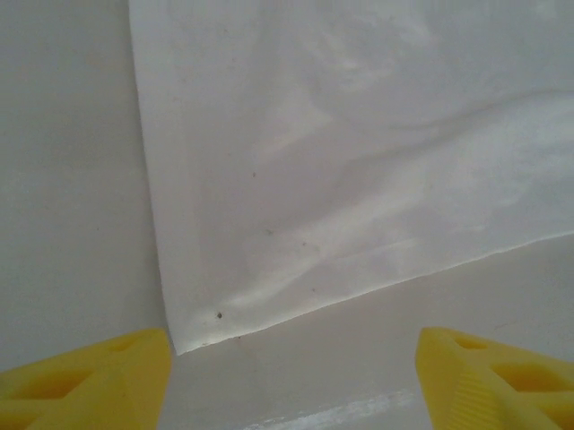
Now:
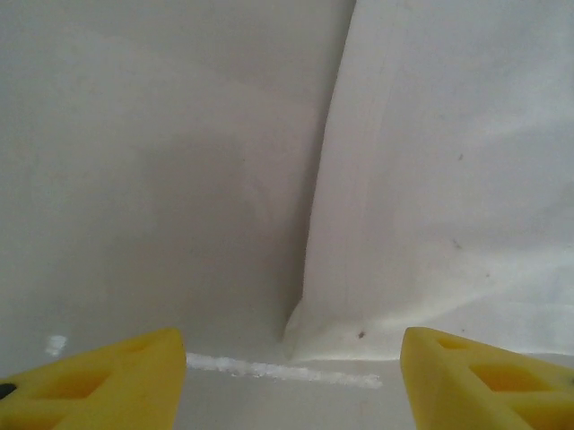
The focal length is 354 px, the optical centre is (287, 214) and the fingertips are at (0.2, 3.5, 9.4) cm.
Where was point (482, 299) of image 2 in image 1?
[320, 263]
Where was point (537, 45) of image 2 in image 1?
[277, 87]
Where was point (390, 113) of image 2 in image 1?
[191, 164]
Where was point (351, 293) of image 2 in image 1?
[201, 289]
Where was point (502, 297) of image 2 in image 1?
[336, 256]
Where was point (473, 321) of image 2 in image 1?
[320, 280]
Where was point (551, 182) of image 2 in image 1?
[331, 166]
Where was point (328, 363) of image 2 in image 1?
[211, 347]
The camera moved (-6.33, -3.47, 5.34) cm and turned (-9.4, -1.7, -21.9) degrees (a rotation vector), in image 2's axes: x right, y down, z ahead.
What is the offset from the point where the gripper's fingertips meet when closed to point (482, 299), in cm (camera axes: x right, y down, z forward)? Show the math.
In image 1: (320, 263)
Lens distortion: small
Corrected for the turn = (320, 263) rotated by (9.4, 1.7, 21.9) degrees = (320, 217)
Shift in x = 320 - 482 = -162 px
Pixels from centre = 320 - 287 = 33 px
Depth = (focal length * move right - pixels from centre * move ahead) / shift = (354 * (-6.33) - 33 * 5.34) / (-162) = (-2240.82 - 176.22) / (-162) = -2417.04 / (-162) = 14.9 cm
Right of the camera = (x - centre x) * depth / focal length = (482 - 287) * 14.9 / 354 = 8.2 cm
Down from the camera = (y - centre y) * depth / focal length = (299 - 214) * 14.9 / 354 = 3.6 cm
From the fingertips = (right, down, depth) - fingertips = (8.2, 3.6, 14.9) - (0.2, 3.5, 9.4) = (8.0, 0.1, 5.5) cm
Between the fingers? no
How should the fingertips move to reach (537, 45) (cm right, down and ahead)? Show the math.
In image 1: (277, 87)
Lens distortion: small
Corrected for the turn = (277, 87) rotated by (9.4, 1.7, 21.9) degrees = (350, 26)
Shift in x = 350 - 537 = -187 px
Pixels from centre = 350 - 287 = 63 px
Depth = (focal length * move right - pixels from centre * move ahead) / shift = (354 * (-6.33) - 63 * 5.34) / (-187) = (-2240.82 - 336.42) / (-187) = -2577.24 / (-187) = 13.8 cm
Right of the camera ≈ 9.9 cm
Down from the camera ≈ -6.7 cm
From the fingertips = (right, down, depth) - fingertips = (9.9, -6.7, 13.8) - (0.2, 3.5, 9.4) = (9.7, -10.2, 4.4) cm
Between the fingers? no
